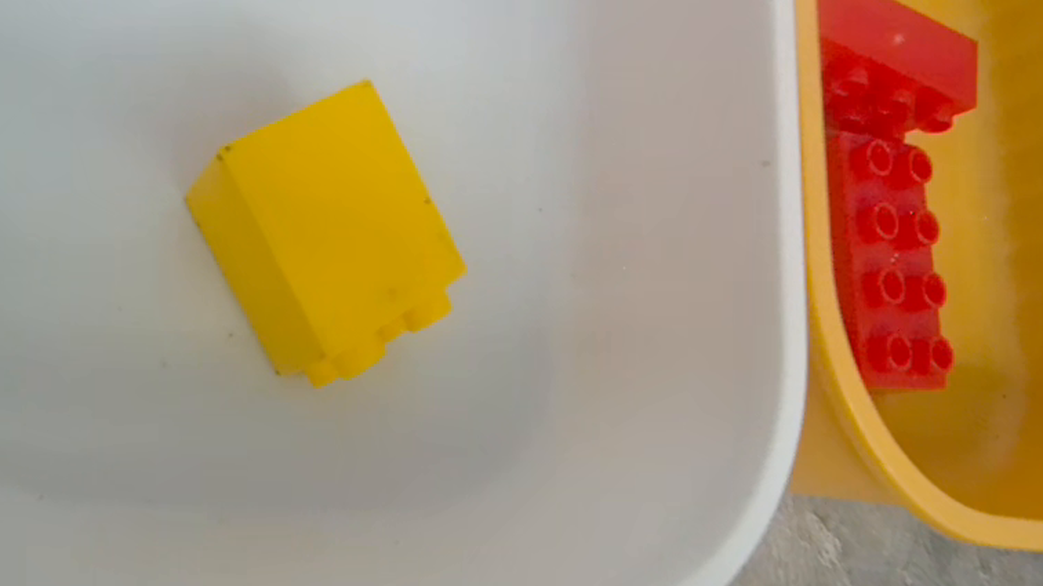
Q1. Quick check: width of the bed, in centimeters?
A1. I can't spot any bed.

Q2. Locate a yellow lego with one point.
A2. <320, 229>

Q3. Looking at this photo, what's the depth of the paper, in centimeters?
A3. No paper in view, so I can't say.

